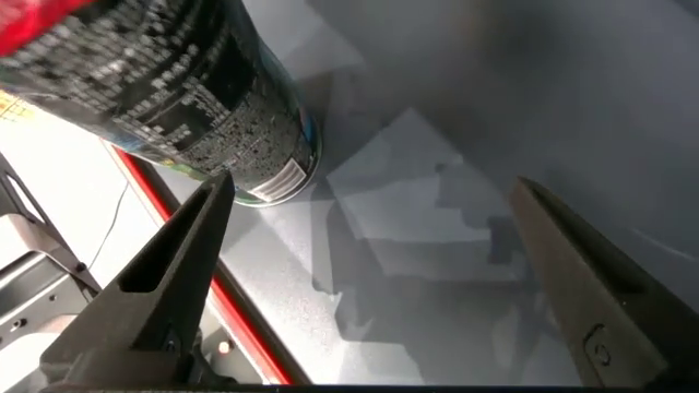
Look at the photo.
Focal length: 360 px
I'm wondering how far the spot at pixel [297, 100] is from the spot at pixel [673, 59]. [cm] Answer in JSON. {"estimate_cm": 21.7}
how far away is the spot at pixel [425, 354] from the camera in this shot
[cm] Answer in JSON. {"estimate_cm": 18.6}
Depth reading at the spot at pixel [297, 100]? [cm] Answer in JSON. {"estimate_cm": 16.2}
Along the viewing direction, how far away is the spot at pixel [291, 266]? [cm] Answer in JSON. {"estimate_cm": 20.3}
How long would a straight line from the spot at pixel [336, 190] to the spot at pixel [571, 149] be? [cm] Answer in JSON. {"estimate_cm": 13.6}
